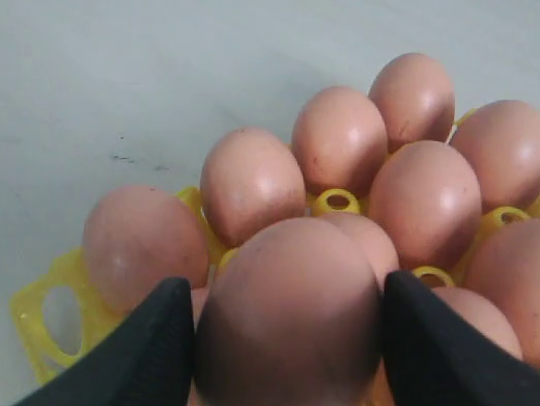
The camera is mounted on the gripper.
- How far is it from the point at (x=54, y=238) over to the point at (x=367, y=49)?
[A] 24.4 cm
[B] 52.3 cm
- A
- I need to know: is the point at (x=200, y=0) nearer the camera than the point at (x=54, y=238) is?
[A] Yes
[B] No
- B
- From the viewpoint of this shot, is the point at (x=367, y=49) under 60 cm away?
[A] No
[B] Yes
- B
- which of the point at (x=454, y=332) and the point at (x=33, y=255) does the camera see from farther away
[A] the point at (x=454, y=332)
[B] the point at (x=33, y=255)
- B
